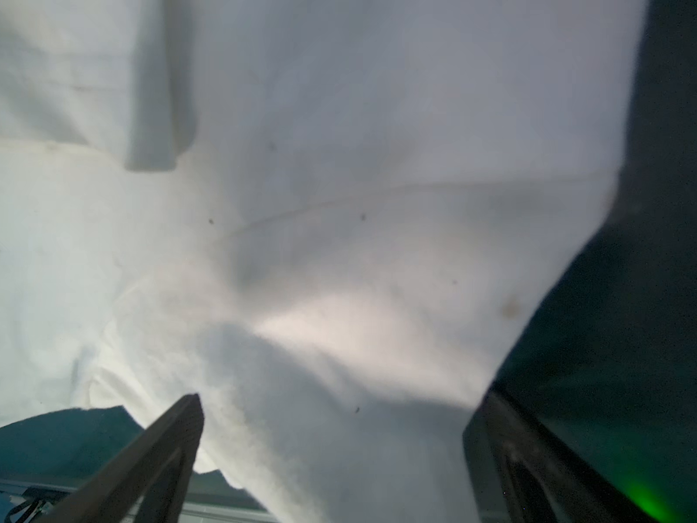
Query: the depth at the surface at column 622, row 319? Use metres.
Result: Approximately 0.072 metres.
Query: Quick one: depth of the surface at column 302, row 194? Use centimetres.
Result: Approximately 7.3 centimetres.
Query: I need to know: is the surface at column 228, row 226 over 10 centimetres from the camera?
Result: No.
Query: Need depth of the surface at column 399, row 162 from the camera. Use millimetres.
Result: Approximately 64 millimetres.
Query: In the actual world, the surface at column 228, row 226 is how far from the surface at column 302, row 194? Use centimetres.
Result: Approximately 2.6 centimetres.
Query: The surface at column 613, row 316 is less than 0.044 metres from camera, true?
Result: No.
